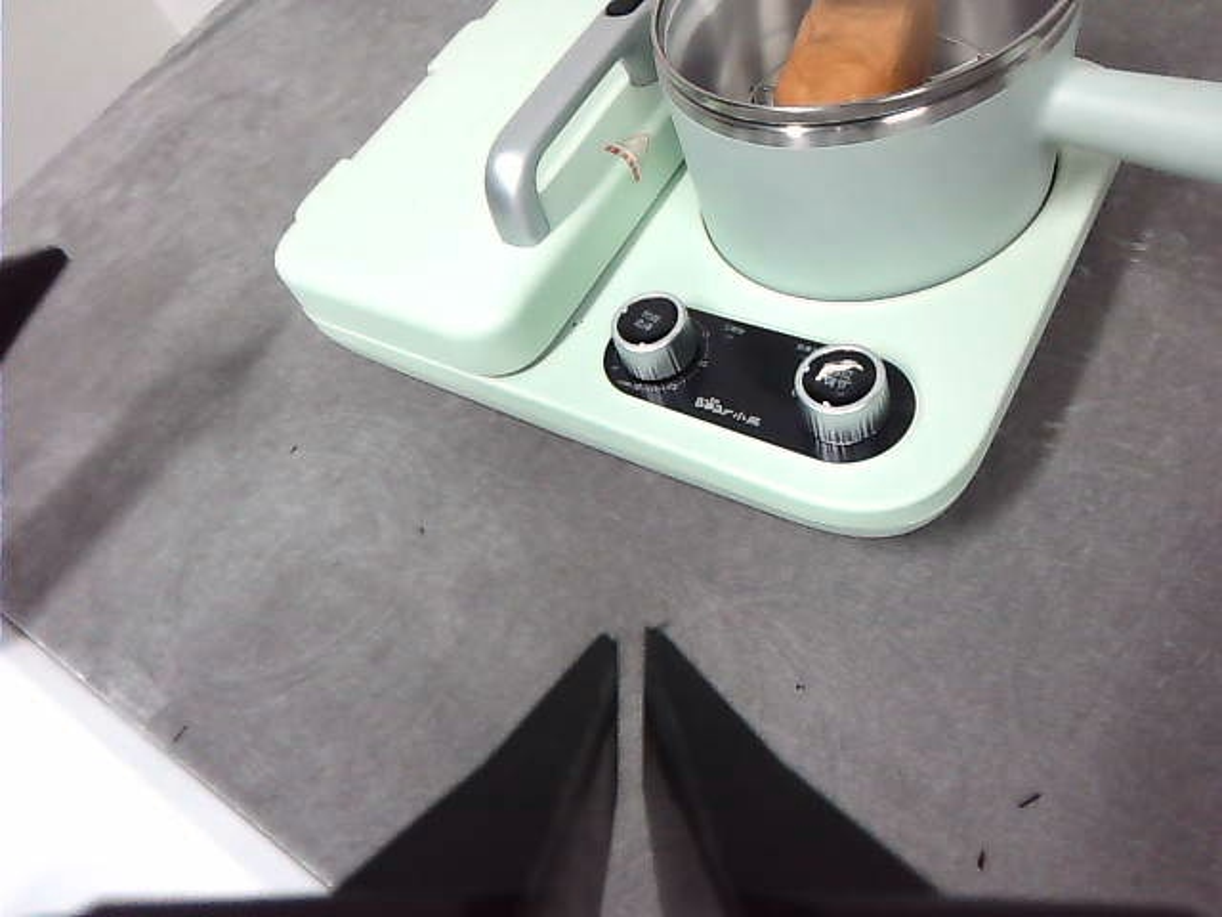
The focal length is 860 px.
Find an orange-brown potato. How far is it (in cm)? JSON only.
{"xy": [854, 48], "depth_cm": 31.5}
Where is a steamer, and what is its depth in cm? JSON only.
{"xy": [860, 180], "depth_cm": 30.5}
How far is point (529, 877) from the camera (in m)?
0.07
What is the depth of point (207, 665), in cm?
42.2
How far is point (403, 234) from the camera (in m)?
0.42
